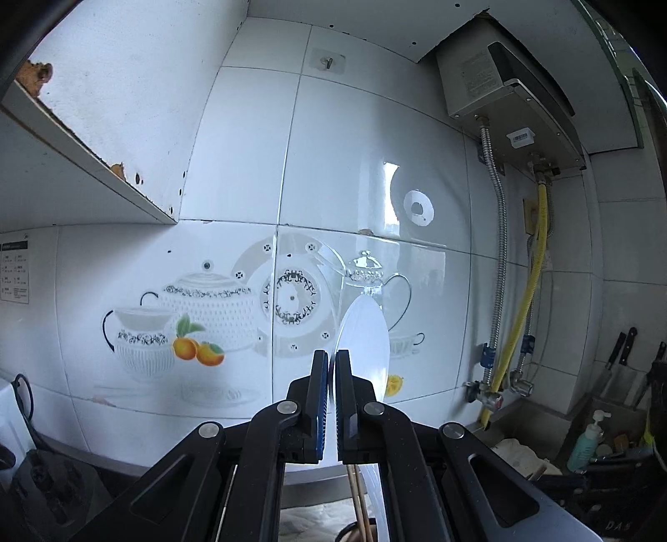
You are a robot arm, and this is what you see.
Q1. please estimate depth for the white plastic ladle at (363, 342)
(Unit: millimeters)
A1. About 152 millimeters.

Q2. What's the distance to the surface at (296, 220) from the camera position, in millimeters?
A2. It's 306 millimeters away.

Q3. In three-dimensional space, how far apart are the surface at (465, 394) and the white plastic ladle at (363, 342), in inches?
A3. My estimate is 16.4 inches.

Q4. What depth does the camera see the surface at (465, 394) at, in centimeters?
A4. The surface at (465, 394) sits about 43.8 centimeters away.

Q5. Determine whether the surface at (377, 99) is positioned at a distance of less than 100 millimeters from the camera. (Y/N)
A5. N.

